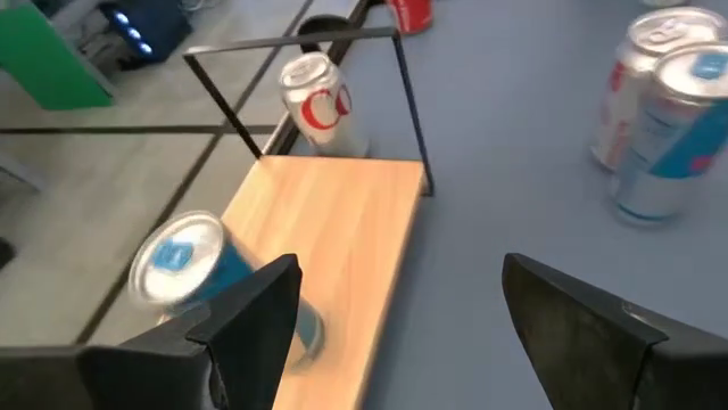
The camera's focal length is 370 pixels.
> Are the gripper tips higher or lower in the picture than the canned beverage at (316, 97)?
Lower
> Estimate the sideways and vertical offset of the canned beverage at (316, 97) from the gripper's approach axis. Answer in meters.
Left by 0.061 m / up by 0.035 m
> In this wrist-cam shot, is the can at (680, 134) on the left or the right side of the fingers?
Right
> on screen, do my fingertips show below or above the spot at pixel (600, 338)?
Above
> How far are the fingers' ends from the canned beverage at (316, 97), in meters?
About 0.287 m
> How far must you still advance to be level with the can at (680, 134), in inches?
About 5.3 in
